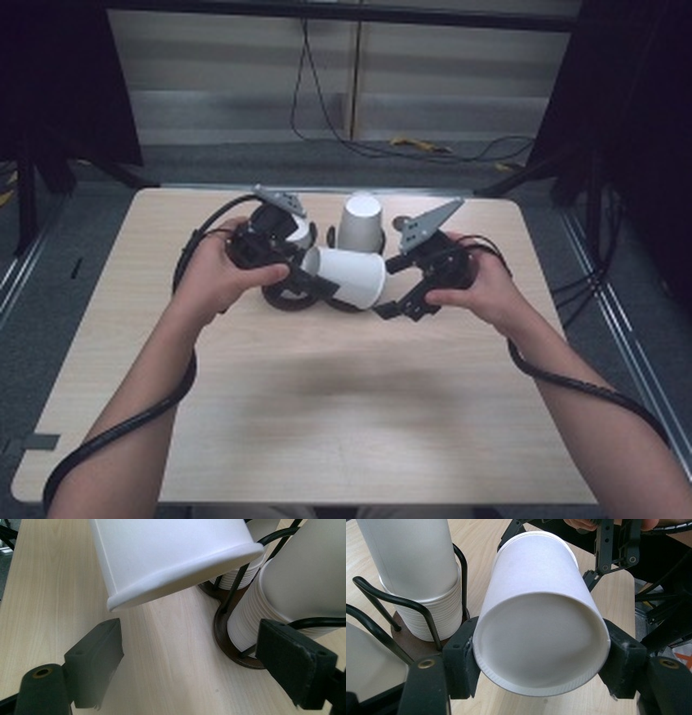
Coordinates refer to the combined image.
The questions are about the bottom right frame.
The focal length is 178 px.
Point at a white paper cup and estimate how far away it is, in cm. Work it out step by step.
Location: (537, 617)
Edges: (473, 644), (589, 592)
Apparent span = √((589 - 473)² + (644 - 592)²) = 127 px
True span ≈ 5.3 cm
Distance = focal length × true span / apparent span = 178 × 5.3 / 127 = 7.4 cm
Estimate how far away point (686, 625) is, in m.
0.460
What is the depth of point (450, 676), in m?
0.072
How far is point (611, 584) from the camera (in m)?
0.432
